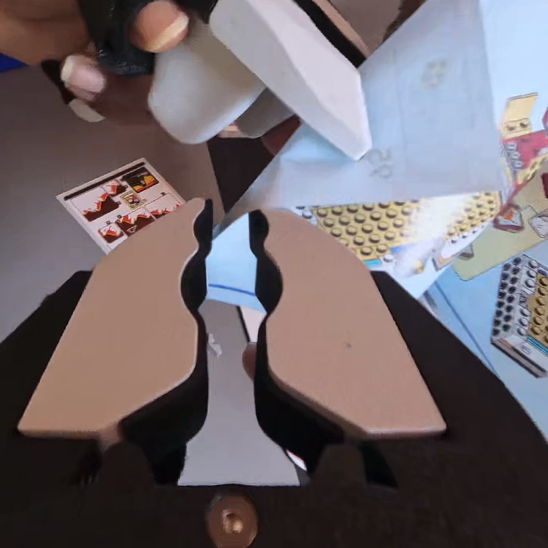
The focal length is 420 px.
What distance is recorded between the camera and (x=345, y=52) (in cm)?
13.4

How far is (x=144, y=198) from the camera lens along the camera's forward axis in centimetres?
37.7

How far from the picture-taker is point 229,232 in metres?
0.142

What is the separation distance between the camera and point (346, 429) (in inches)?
2.68

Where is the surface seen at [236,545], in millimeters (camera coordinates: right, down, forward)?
(-5, 34, 57)

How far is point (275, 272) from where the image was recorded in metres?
0.098

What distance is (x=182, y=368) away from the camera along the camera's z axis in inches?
2.89

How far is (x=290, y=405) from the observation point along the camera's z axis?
0.072 meters

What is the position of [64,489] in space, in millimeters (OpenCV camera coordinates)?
(-29, 29, 57)

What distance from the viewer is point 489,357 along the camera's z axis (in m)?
0.208

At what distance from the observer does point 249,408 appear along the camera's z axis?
32.5 centimetres
